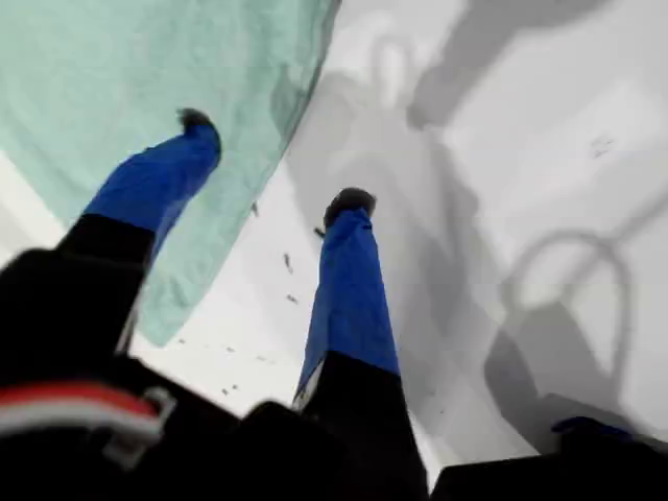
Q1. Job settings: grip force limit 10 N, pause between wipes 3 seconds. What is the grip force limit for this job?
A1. The grip force limit is 10 N.

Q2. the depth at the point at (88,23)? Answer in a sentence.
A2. The z-distance from the camera to the point at (88,23) is 10.0 in.

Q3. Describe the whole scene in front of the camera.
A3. A gripper with two black fingers, wrapped in blue near the ends, reaches over a white surface. A pale green cloth lies at the upper left, and small dark specks are scattered on the surface near it. Grey shadows fall across the middle and right side.

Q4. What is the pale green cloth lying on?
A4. The pale green cloth is lying on the white surface.

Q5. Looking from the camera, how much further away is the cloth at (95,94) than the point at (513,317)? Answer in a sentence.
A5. Compared with the point at (513,317), the cloth at (95,94) is farther from the lens by 2.3 in.

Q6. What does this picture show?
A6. It shows a gripper with blue-wrapped fingers above a white surface with a pale green cloth and some small dark bits on it.

